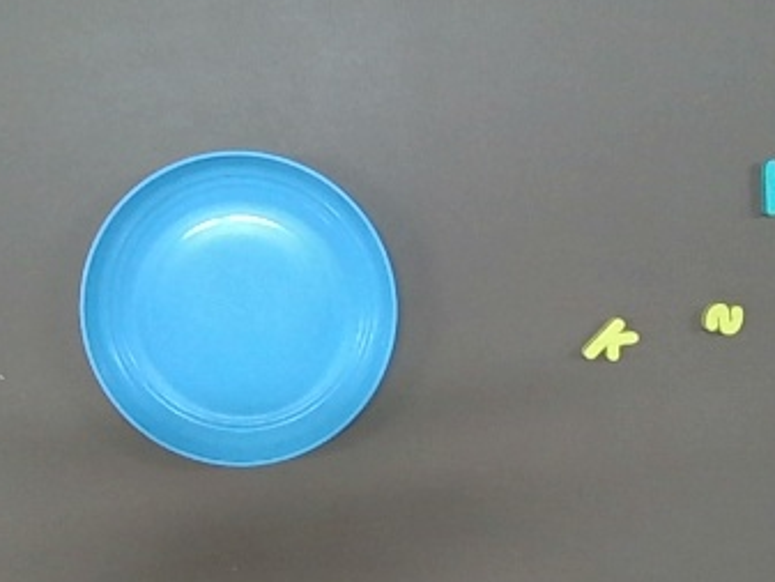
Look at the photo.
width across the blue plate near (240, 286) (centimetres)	19.7
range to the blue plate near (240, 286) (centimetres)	57.0
